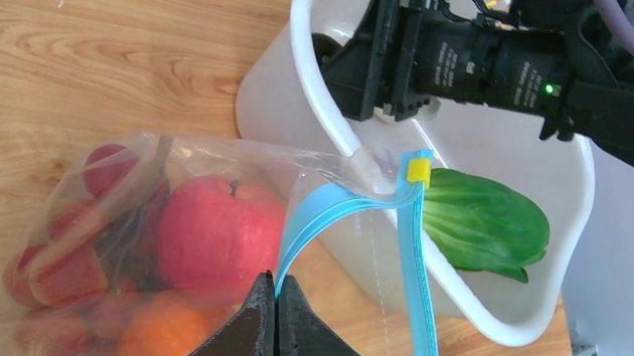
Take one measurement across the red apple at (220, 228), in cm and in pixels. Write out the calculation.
True size ≈ 6.8 cm
Endpoints: (207, 298), (230, 179)
Size in pixels = √((230 - 207)² + (298 - 179)²) = 121 px
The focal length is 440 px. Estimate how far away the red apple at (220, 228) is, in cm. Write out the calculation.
Distance = focal length · true size / size in pixels = 440 · 6.8 / 121 = 24.7 cm
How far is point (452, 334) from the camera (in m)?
0.52
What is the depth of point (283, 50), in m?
0.30
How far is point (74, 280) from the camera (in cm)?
26.2
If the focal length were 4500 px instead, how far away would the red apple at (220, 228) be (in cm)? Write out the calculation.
Distance = focal length · true size / size in pixels = 4500 · 6.8 / 121 = 252.9 cm
